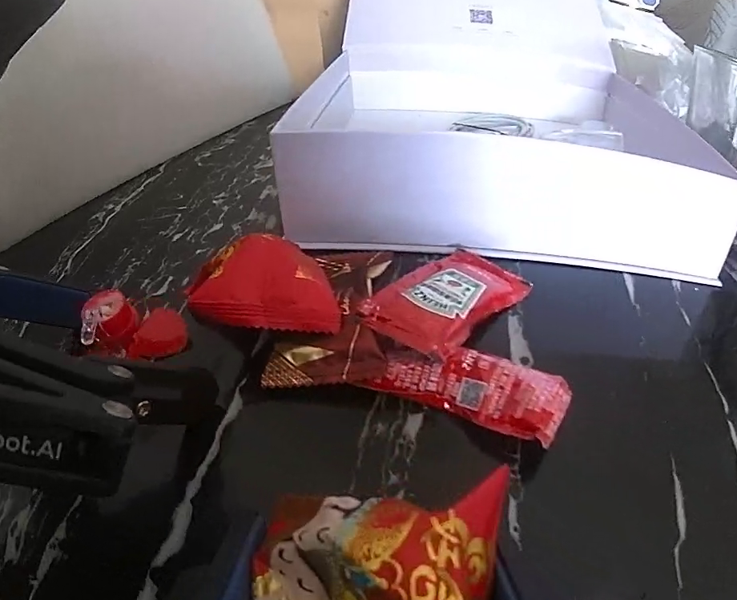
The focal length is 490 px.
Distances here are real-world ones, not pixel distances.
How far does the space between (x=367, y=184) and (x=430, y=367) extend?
91 millimetres

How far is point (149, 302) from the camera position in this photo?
8.25 inches

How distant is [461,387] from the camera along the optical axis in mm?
152

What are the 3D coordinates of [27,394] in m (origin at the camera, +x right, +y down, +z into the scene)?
(-0.069, 0.016, 0.081)

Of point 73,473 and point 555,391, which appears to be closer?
point 73,473

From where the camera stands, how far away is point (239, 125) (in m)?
0.402

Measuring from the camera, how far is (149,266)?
0.765 ft

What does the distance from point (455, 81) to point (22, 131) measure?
32.5 cm

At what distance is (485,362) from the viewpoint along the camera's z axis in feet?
0.500

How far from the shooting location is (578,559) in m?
0.111

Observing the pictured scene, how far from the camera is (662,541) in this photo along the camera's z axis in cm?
11.2

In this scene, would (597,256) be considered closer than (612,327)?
No

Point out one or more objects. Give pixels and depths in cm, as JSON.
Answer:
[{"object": "open white box", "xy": [498, 192], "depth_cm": 20.3}, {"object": "ketchup sachet", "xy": [442, 297], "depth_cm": 17.4}, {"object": "white board", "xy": [114, 40], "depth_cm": 29.3}]

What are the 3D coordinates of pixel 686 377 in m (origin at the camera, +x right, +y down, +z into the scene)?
(0.125, 0.025, 0.162)

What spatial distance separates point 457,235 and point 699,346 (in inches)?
4.65

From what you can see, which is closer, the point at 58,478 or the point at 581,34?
the point at 58,478

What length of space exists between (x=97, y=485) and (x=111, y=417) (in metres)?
0.020

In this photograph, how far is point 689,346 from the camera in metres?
0.175
